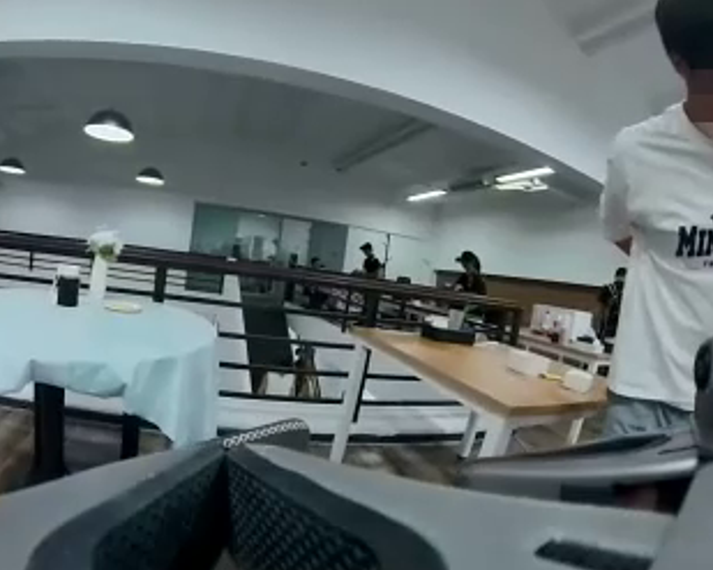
> Please report the distance between the lens and the clothed table at column 72, row 347. (Unit: millimetres) Number only.
628
> What distance separates the clothed table at column 72, row 347 from the spot at column 72, row 51? (Unit: millimetres) Number only.
1889
> Is the spot at column 72, row 51 nearer the camera than the spot at column 312, row 174 is? True or false?
true
> The spot at column 51, row 5: less than 680 mm from camera? True or false?
false
> Depth estimate for the spot at column 130, row 310, please. (Unit: millimetres) Number only.
1138
> Pick the nearer of the spot at column 538, row 183 and the spot at column 310, row 559.
spot at column 310, row 559
> Estimate, in the real 3D scene, the distance from the spot at column 51, row 5 to the spot at column 538, row 183. (Unit: millimetres) Number only.
6473
